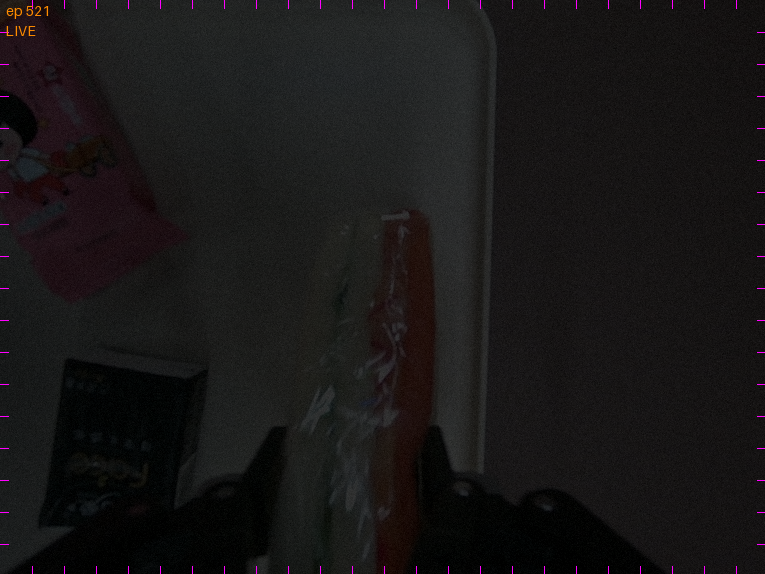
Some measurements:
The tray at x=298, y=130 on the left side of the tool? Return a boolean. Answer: true
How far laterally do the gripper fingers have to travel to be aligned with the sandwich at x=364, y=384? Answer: 0.3 centimeters to the right
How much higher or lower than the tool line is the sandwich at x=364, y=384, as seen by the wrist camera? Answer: 2.4 centimeters up
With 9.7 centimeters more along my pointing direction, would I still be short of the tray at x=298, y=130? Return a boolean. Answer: false
